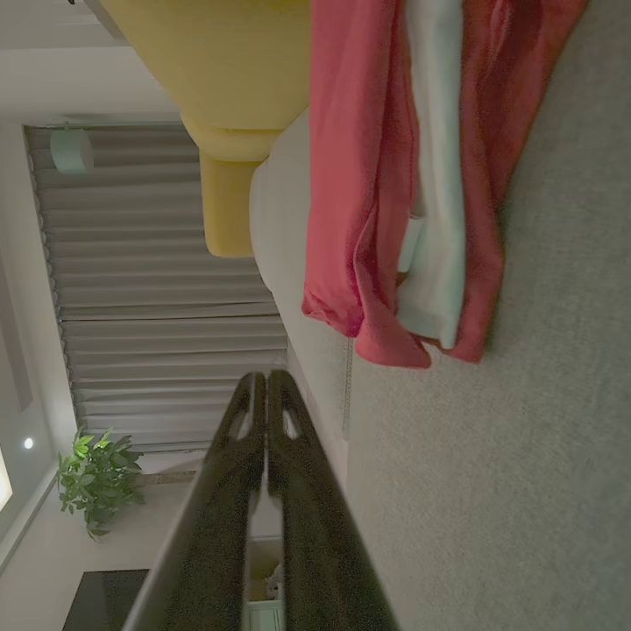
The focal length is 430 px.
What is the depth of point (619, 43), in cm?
11.6
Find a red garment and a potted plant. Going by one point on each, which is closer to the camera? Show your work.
Red garment: at (517, 31), depth ≈ 13.8 cm
Potted plant: at (100, 470), depth ≈ 338.4 cm
Comparison: 13.8 < 338.4
Closer: red garment
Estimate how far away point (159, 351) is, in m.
3.922
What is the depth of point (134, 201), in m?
3.473
